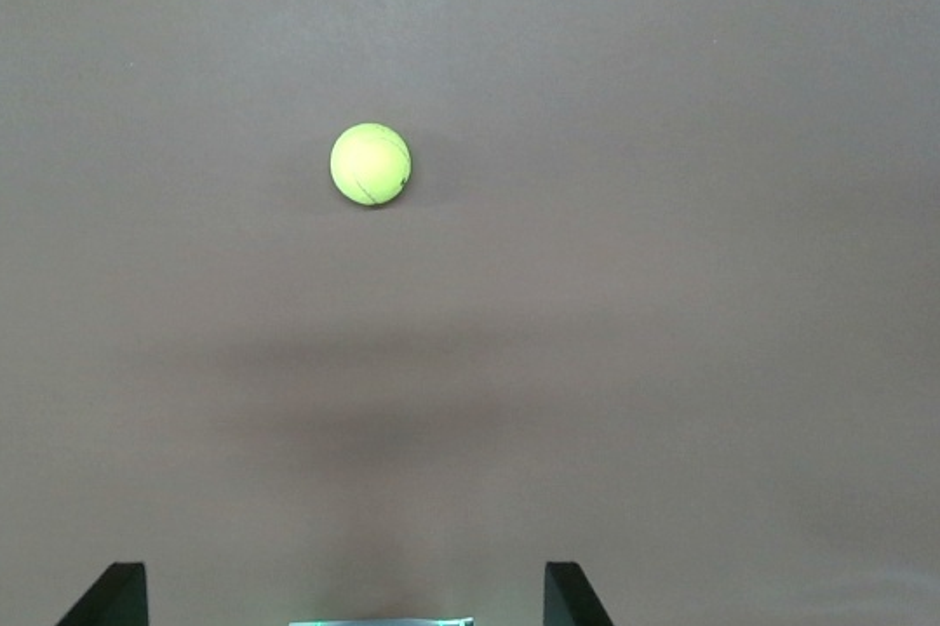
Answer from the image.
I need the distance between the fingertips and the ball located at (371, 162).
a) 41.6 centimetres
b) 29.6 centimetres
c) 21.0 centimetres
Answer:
a)
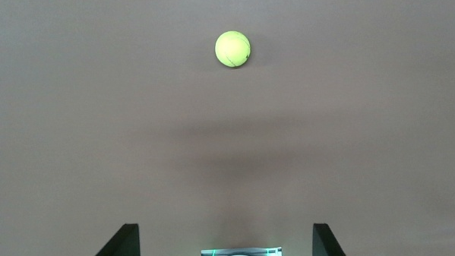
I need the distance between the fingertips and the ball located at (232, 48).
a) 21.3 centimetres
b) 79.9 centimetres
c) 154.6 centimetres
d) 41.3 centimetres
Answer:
d)
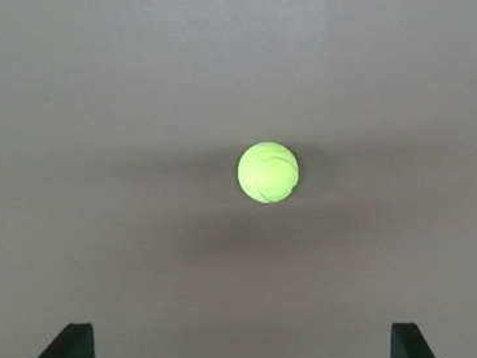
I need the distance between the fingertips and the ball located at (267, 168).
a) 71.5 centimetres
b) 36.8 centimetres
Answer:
b)
